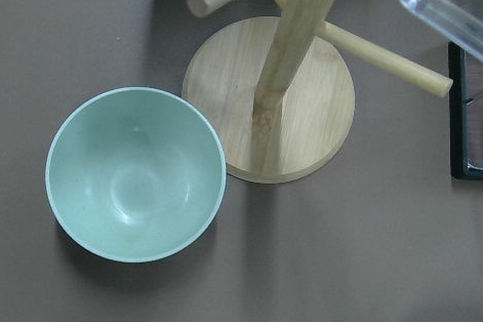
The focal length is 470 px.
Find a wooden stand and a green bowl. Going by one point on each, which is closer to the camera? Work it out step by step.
Wooden stand: at (269, 83), depth: about 35.7 cm
Green bowl: at (134, 171), depth: about 39.9 cm
Compare the depths: 35.7 < 39.9
Closer to the camera: wooden stand
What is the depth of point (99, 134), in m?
0.382
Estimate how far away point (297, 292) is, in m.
0.390
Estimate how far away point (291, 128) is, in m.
0.402
